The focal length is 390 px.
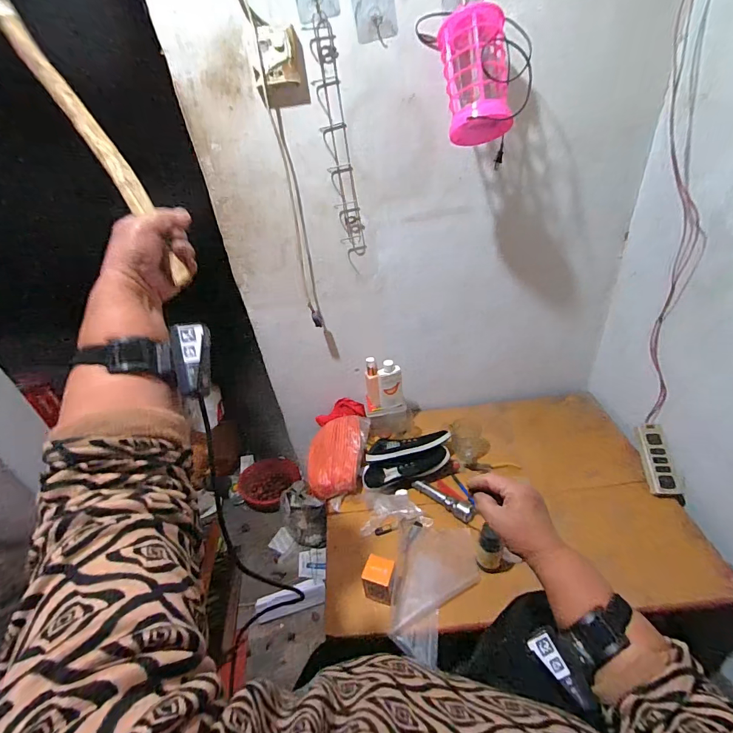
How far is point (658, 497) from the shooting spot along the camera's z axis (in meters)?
0.944

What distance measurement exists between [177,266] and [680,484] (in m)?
1.129

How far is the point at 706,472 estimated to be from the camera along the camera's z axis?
0.839 m

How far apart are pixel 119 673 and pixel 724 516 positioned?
105.3cm

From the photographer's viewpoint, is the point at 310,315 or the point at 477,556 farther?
the point at 310,315

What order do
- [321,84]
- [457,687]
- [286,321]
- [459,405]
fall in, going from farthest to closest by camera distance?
[459,405]
[286,321]
[321,84]
[457,687]

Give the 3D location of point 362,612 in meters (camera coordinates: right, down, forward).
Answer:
(-0.008, 0.500, 0.795)

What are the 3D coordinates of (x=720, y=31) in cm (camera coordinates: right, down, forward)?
(63.5, -60.0, 70.2)

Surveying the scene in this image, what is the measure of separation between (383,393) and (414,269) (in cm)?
35.6

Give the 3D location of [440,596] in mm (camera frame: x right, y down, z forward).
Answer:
(151, 471, 803)

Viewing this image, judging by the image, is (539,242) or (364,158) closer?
(364,158)

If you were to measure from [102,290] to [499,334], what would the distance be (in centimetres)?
99.2

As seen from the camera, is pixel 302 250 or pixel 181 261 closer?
pixel 181 261

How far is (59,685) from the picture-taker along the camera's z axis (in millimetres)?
177

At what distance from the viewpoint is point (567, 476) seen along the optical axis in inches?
45.21

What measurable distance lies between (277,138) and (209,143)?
0.459 ft

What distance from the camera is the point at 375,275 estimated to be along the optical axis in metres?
1.002

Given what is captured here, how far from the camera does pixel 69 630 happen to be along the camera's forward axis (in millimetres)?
202

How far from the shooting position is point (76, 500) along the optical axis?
0.914 feet

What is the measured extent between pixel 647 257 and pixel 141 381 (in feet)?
3.628

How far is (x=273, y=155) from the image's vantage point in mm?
813

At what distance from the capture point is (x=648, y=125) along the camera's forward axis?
0.872 meters

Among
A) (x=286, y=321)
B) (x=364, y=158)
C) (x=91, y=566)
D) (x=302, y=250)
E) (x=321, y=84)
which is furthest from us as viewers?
(x=286, y=321)
